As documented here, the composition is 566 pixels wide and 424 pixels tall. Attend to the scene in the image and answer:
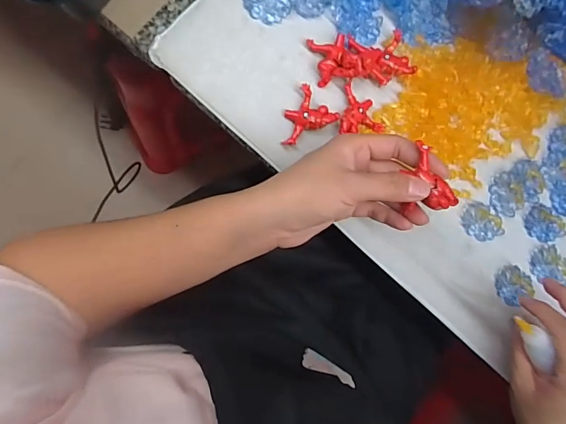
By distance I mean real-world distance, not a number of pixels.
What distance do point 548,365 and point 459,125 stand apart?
19.7 cm

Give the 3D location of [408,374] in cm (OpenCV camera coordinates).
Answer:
(13.7, 17.9, 46.1)

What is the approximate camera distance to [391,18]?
0.344m

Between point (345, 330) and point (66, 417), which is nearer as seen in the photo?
point (66, 417)

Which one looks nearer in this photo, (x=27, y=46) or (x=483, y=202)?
(x=483, y=202)

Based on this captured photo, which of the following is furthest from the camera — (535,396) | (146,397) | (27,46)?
(27,46)

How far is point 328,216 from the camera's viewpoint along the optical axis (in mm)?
264

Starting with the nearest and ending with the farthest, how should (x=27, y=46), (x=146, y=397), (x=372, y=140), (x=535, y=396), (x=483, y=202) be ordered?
1. (x=146, y=397)
2. (x=372, y=140)
3. (x=535, y=396)
4. (x=483, y=202)
5. (x=27, y=46)

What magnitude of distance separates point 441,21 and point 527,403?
31.4 centimetres

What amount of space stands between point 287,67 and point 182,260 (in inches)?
6.93

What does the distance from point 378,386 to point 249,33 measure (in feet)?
1.179

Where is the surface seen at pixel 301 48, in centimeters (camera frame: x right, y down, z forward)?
(1.4, -13.2, 33.6)

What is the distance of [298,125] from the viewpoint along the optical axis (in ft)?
1.087

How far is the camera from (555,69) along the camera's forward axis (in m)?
0.348

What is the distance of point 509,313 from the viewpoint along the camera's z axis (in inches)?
14.02

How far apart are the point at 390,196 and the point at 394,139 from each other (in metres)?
0.047

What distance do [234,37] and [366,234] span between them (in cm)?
19.1

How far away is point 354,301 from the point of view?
43.6 cm

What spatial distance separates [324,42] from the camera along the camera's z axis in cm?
33.7

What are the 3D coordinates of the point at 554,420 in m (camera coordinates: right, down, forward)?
(0.198, 0.153, 0.308)

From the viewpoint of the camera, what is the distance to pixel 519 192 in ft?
1.162

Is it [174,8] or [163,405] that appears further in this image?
[174,8]

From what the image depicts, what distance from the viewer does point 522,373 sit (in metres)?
0.324
